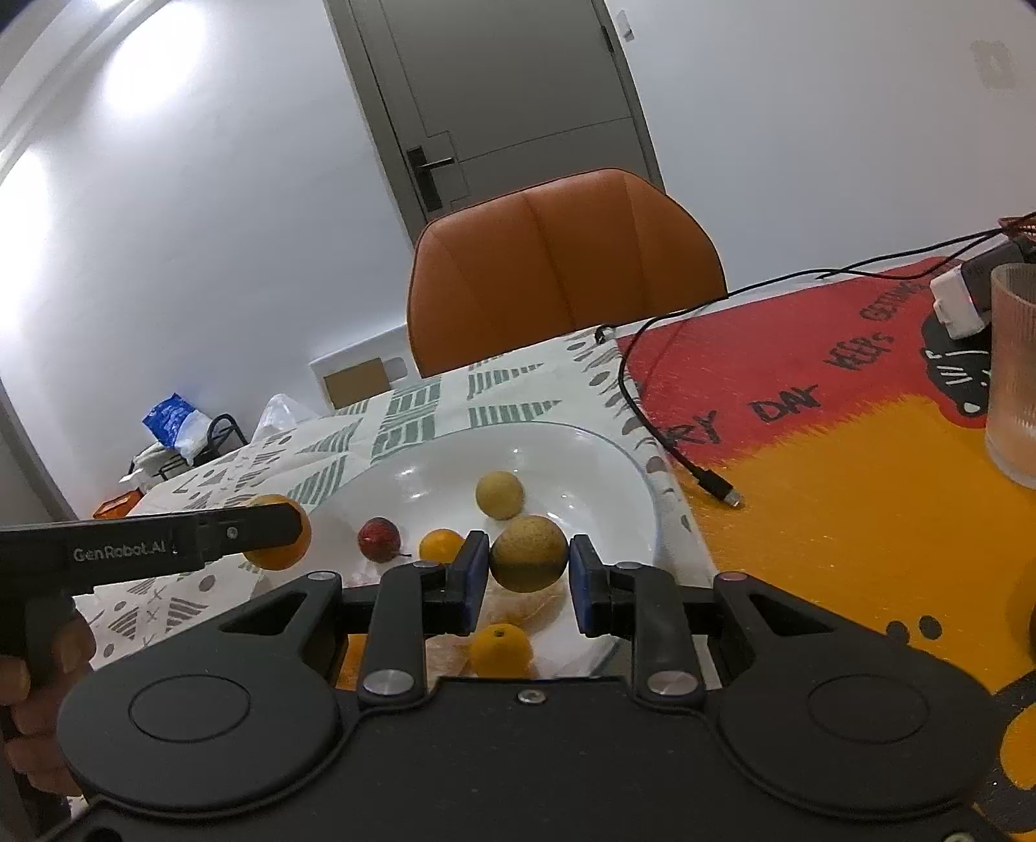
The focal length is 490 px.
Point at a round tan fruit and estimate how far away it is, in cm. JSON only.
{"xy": [528, 552], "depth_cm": 13.1}
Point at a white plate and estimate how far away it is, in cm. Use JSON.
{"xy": [622, 467], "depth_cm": 22.3}
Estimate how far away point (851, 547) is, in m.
0.18
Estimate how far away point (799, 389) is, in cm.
30.4
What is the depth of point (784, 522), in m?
0.21
